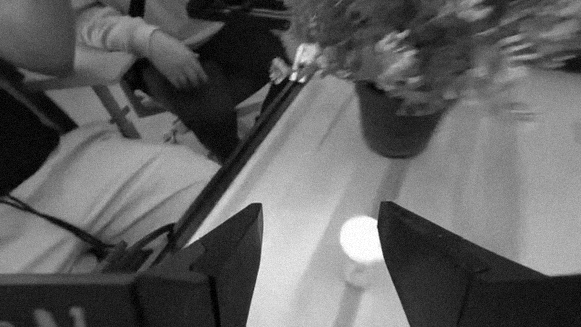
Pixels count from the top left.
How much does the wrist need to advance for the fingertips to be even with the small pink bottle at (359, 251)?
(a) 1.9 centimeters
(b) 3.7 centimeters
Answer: (b) 3.7 centimeters
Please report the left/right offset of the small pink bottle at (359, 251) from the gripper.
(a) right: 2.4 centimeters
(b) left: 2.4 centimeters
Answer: (a) right: 2.4 centimeters
